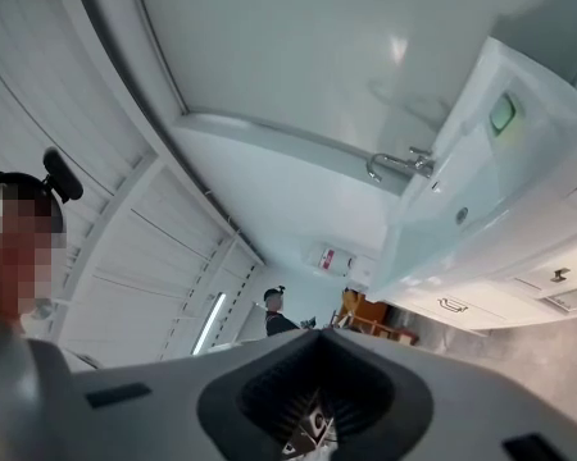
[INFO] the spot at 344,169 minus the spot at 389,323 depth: -1.21 m
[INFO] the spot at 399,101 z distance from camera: 0.63 m
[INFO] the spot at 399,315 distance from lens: 2.00 m
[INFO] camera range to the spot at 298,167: 1.15 m
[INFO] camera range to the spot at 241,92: 1.03 m
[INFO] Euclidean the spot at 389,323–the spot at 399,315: 0.29 m
